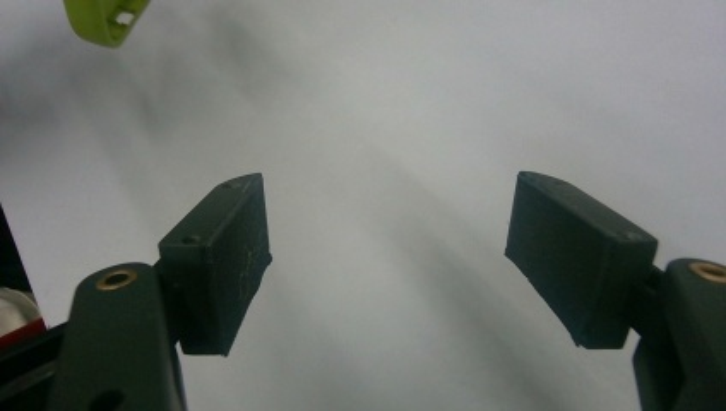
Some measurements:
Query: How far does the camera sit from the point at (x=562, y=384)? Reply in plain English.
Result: The point at (x=562, y=384) is at a depth of 0.123 metres.
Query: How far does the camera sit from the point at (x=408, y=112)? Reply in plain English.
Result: The point at (x=408, y=112) is at a depth of 0.186 metres.
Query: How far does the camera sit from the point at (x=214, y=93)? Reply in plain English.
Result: The point at (x=214, y=93) is at a depth of 0.226 metres.
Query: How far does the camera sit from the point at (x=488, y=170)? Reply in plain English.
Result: The point at (x=488, y=170) is at a depth of 0.162 metres.
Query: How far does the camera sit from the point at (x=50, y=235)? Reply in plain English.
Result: The point at (x=50, y=235) is at a depth of 0.213 metres.
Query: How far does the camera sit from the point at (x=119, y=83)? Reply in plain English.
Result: The point at (x=119, y=83) is at a depth of 0.255 metres.
